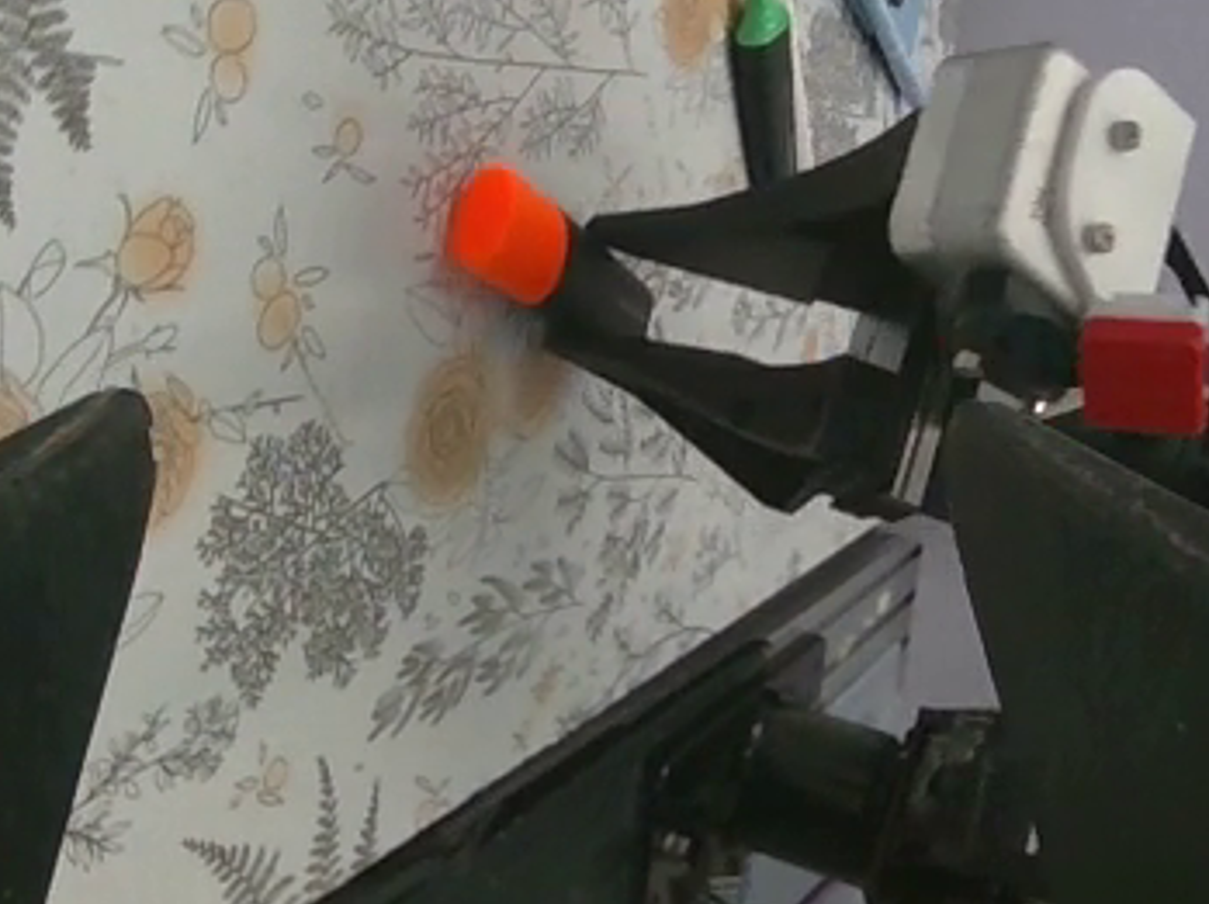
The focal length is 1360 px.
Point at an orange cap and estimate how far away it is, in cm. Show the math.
Position in the image: (504, 233)
Opposite edges: (481, 282), (536, 190)
Apparent size = √((536 - 481)² + (282 - 190)²) = 107 px
True size ≈ 2.7 cm
Depth = focal length × true size / apparent size = 1360 × 2.7 / 107 = 34.3 cm
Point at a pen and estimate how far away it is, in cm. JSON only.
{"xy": [767, 98], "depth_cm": 47.9}
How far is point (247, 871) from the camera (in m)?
0.29
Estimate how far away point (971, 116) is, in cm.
23.6
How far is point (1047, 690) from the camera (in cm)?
12.0
